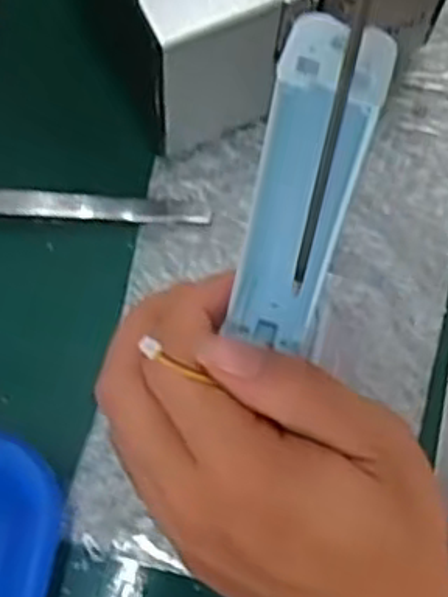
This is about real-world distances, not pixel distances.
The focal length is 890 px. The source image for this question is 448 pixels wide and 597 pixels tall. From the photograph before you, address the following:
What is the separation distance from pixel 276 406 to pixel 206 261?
0.111 meters

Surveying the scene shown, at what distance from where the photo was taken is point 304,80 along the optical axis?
0.699 ft

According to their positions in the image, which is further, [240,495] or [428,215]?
[428,215]

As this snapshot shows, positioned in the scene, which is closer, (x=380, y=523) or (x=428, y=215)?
(x=380, y=523)

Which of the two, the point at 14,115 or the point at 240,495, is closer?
the point at 240,495

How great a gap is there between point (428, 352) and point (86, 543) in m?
0.149

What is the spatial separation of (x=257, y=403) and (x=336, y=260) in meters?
0.116

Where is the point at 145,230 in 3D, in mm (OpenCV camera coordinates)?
(-31, -26, 361)

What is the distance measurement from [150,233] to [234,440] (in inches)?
5.16

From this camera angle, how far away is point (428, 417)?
13.40 inches

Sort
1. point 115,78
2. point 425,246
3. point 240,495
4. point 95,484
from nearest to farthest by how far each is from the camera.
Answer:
1. point 240,495
2. point 95,484
3. point 425,246
4. point 115,78

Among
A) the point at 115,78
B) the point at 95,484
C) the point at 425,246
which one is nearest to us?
the point at 95,484

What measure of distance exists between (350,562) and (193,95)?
21.3 centimetres

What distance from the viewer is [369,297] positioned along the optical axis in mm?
354

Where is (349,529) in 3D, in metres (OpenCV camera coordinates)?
(0.036, 0.067, 0.252)

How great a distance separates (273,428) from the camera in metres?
0.258

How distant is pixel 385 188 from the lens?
371 mm

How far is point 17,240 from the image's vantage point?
1.176 feet

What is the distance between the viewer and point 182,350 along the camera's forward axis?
25.9 centimetres

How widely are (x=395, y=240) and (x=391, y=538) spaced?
0.142 metres

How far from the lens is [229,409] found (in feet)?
0.842

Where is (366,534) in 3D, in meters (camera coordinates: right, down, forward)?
(0.042, 0.069, 0.253)

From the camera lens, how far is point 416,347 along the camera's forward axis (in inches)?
13.59
